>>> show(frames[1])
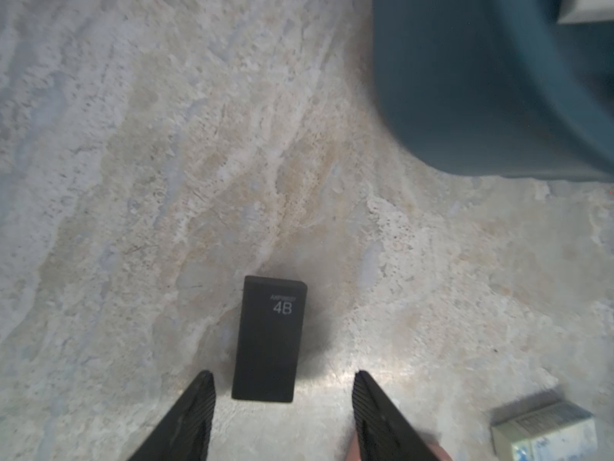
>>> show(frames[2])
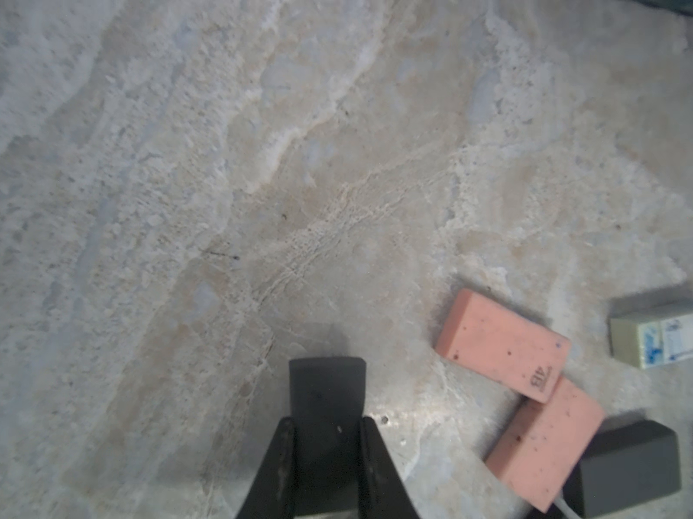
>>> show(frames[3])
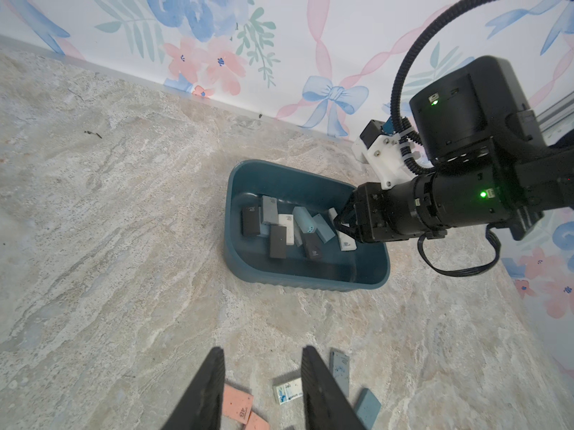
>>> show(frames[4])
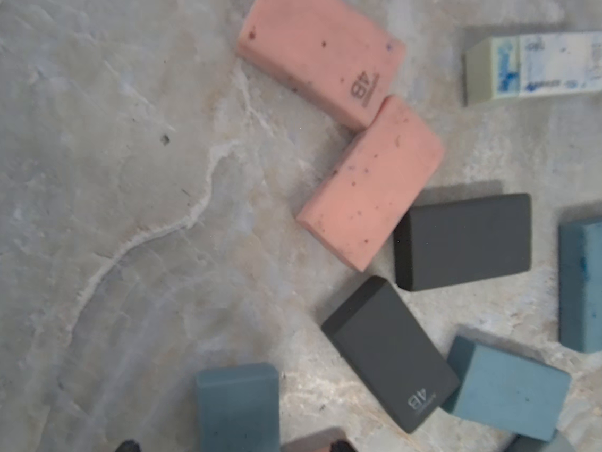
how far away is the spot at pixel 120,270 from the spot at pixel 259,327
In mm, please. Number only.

45

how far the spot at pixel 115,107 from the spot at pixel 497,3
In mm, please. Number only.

125

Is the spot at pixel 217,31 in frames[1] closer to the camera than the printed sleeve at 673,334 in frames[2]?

yes

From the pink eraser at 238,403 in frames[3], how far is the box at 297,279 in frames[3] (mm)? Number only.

135

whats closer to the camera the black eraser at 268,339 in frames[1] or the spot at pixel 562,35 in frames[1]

black eraser at 268,339 in frames[1]

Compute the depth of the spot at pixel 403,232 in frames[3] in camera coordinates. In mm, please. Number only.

289

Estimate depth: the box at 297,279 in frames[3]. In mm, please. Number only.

282

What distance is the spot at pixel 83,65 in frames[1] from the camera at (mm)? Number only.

88

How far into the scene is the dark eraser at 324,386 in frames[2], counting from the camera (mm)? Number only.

89

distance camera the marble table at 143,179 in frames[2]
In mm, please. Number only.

91

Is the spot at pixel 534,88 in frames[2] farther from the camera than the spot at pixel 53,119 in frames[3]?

no

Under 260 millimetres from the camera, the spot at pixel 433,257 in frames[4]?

yes

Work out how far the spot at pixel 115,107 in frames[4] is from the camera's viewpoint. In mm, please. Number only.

93

